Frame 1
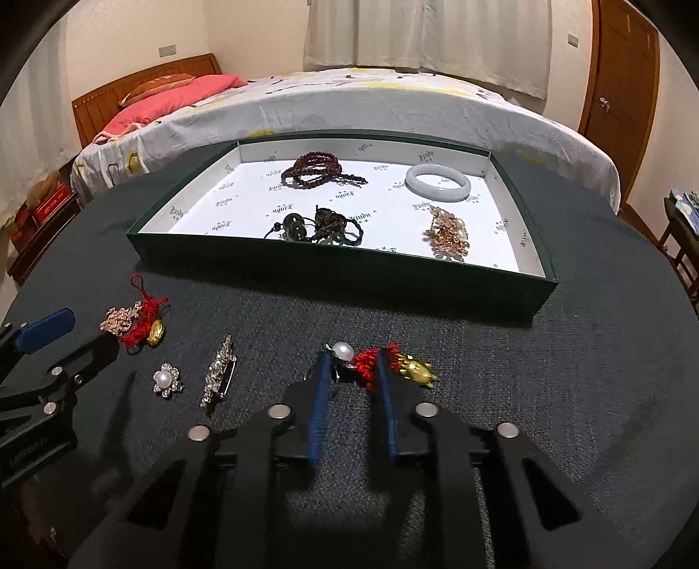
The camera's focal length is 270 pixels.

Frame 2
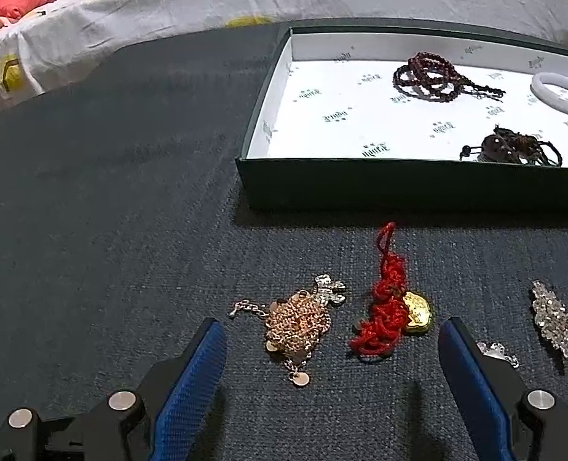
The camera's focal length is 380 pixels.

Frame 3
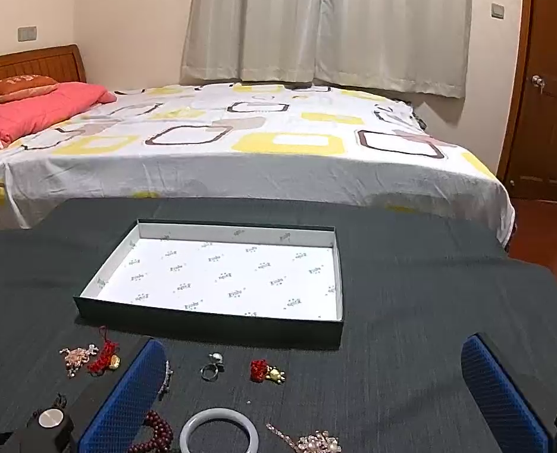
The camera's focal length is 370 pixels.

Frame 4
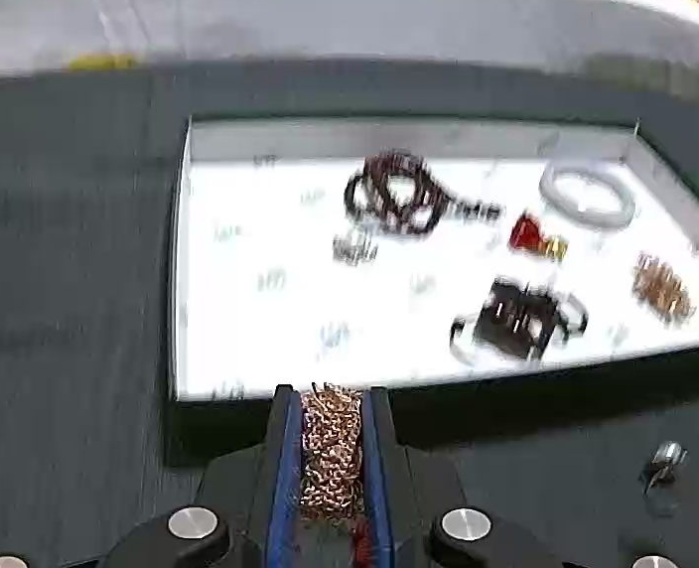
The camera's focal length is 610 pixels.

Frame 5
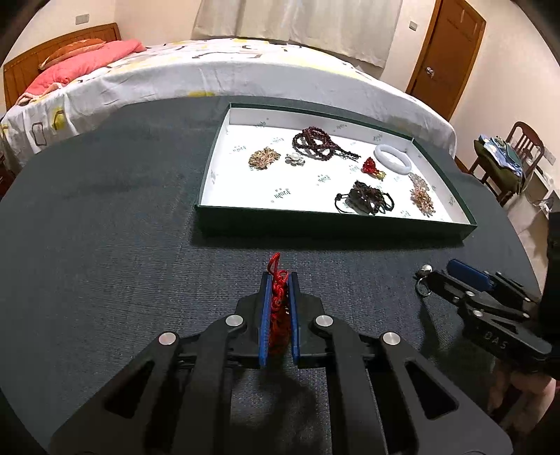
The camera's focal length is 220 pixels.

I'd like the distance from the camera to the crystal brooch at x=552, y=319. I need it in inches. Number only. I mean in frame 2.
5.2

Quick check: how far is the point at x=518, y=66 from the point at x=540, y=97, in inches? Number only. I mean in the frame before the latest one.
3.2

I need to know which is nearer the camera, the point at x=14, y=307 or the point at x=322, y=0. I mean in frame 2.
point at x=14, y=307

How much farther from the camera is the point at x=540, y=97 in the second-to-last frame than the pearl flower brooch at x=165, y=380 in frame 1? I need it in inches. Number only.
16.8

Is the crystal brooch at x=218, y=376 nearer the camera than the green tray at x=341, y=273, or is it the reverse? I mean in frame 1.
crystal brooch

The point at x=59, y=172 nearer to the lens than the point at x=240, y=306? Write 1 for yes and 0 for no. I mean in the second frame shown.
0

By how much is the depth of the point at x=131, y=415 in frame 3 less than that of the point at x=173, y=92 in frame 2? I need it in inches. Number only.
9.2

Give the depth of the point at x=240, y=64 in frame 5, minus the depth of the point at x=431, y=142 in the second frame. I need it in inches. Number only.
7.1

